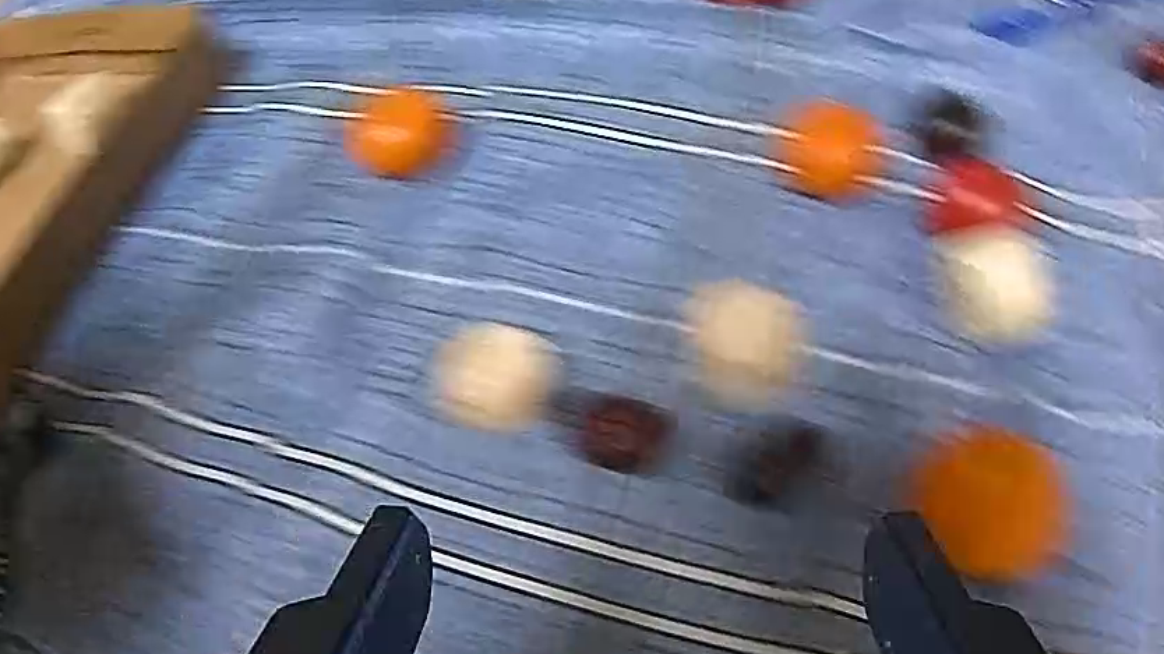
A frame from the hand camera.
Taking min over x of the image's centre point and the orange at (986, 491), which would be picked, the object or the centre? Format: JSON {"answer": "the centre"}
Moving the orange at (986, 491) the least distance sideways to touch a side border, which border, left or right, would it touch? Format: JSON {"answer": "right"}
